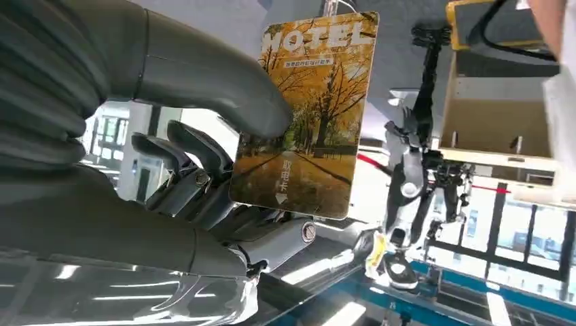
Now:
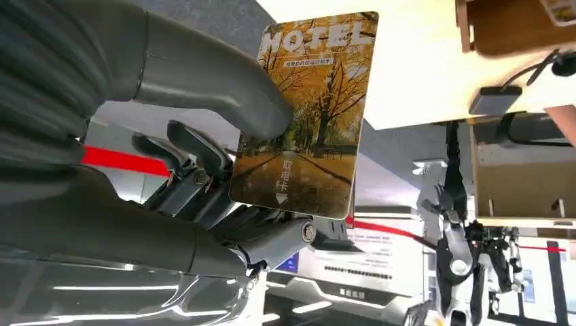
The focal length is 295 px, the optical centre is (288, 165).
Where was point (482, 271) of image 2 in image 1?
[430, 197]
